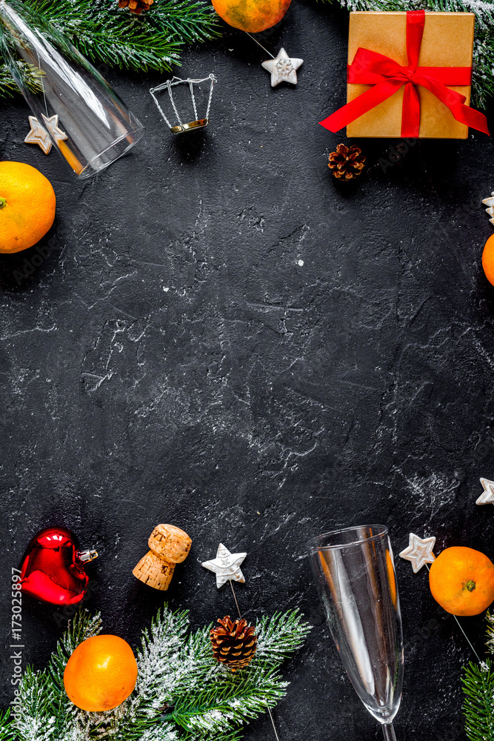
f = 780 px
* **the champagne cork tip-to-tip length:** 5 centimeters
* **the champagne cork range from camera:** 58 centimeters
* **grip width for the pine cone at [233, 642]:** 3 centimeters
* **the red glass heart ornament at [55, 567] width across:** 6 centimeters
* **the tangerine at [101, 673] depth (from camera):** 55 centimeters
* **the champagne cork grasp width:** 3 centimeters
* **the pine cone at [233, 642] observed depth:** 57 centimeters
